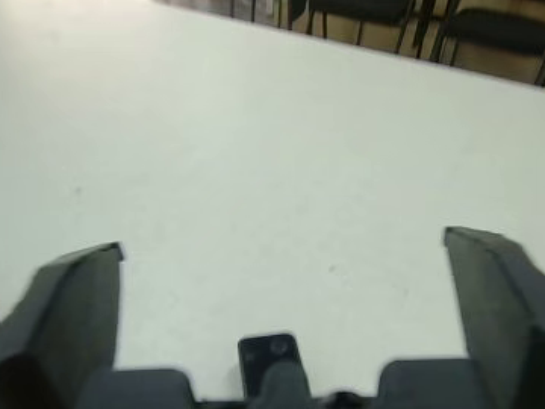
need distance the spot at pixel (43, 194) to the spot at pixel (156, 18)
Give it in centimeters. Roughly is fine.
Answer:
about 46 cm
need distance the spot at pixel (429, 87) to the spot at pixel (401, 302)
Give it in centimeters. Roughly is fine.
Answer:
about 37 cm
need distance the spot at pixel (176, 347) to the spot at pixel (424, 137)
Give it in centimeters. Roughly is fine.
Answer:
about 32 cm
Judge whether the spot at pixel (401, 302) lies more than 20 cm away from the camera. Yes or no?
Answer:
yes
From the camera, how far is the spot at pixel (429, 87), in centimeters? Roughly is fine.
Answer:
about 54 cm
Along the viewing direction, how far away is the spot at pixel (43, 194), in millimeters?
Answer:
about 313 mm
